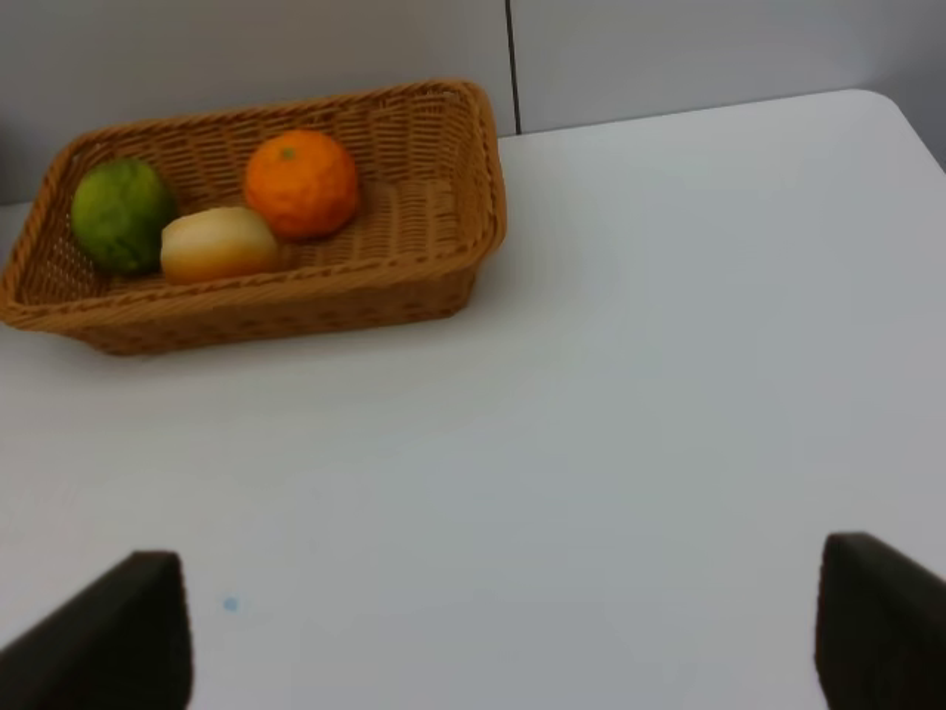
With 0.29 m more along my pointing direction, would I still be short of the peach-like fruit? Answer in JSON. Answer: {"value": true}
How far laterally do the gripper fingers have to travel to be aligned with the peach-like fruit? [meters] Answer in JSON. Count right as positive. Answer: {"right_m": -0.147}
